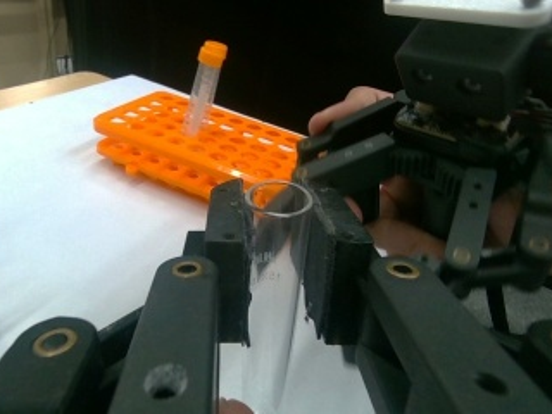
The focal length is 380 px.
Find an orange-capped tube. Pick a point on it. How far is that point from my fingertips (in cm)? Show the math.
Where the fingertips would meet: at (265, 213), depth ≈ 11.2 cm
Orange-capped tube: at (213, 50), depth ≈ 32.4 cm
Ahead = object depth − fingertip depth = 32.4 − 11.2 = 21.2 cm
Right of the fingertips ≈ -2.7 cm
Down from the fingertips ≈ -13.7 cm
Total distance = √(ahead² + right² + down²) = √(21.2² + (-2.7)² + (-13.7)²) = 25.4 cm
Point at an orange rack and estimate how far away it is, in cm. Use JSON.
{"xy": [242, 149], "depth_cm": 36.1}
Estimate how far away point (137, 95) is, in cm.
55.3
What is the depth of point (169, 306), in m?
0.062
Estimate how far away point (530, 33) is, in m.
0.135
